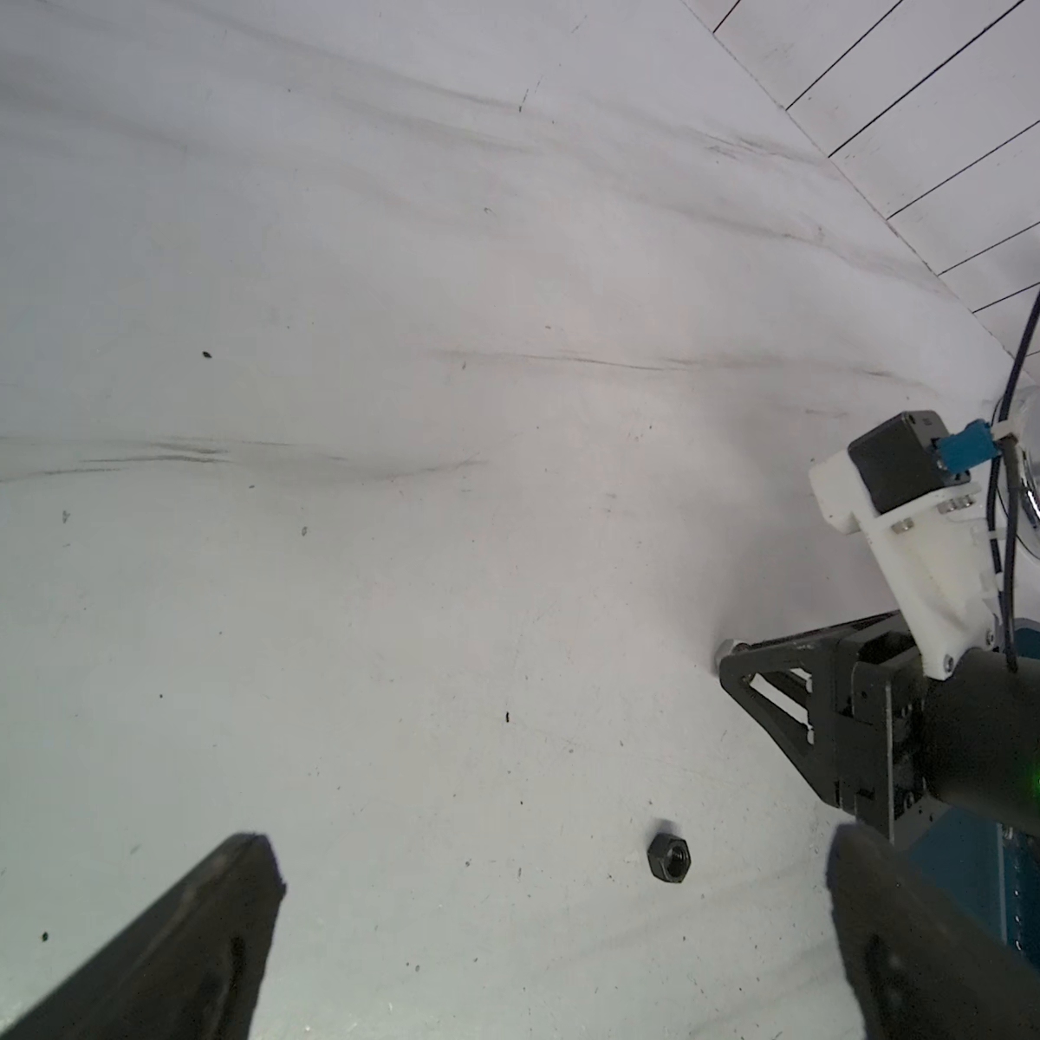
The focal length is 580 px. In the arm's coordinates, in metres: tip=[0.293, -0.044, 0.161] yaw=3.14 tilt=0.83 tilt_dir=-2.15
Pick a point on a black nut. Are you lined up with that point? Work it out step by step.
Black nut: at (671, 854)
Going straight down, the gripper lands at: (326, 735)
Offset right in the image ≈ 0.162 m
Offset up in the image ≈ -0.063 m
Image right, in the arm's axes = (cos(yaw), sin(yaw)) = (cos(3.14), sin(3.14)) = (-1.000, 0.002)
Image up, in the arm's axes = (-sin(yaw), cos(yaw)) = (-0.002, -1.000)
Move = offset right × image right + offset up × image up = 0.162 × (-1.000, 0.002) + (-0.063) × (-0.002, -1.000) = (-0.162, 0.063) m
Goal = tip + move = (0.293, -0.044) + (-0.162, 0.063) = (0.131, 0.019) m
Distance to move = √((-0.162)² + 0.063²) = 0.174 m
Lined up (within 0.02 m)? 0.174 ≥ 0.02, so no
